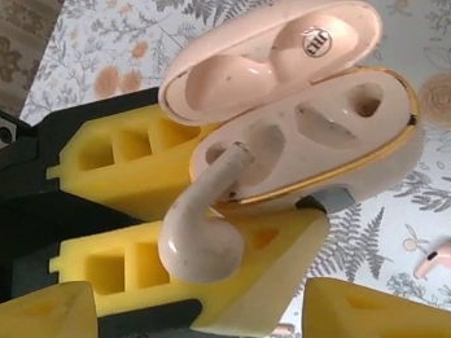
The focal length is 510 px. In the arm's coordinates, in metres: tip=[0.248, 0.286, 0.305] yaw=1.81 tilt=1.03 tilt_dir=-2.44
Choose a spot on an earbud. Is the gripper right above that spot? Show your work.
Earbud: at (202, 240)
Going straight down, the gripper lands at: (258, 307)
Offset right in the image ≈ -0.003 m
Offset up in the image ≈ 0.013 m
Image right, in the arm's axes = (cos(yaw), sin(yaw)) = (cos(1.81), sin(1.81)) = (-0.237, 0.972)
Image up, in the arm's axes = (-sin(yaw), cos(yaw)) = (-0.972, -0.237)
Move = offset right × image right + offset up × image up = -0.003 × (-0.237, 0.972) + 0.013 × (-0.972, -0.237) = (-0.012, -0.006) m
Target = tip + move = (0.248, 0.286) + (-0.012, -0.006) = (0.236, 0.280) m
Length of the move = √((-0.012)² + (-0.006)²) = 0.013 m
Lined up (within 0.02 m)? 0.013 < 0.02, so yes
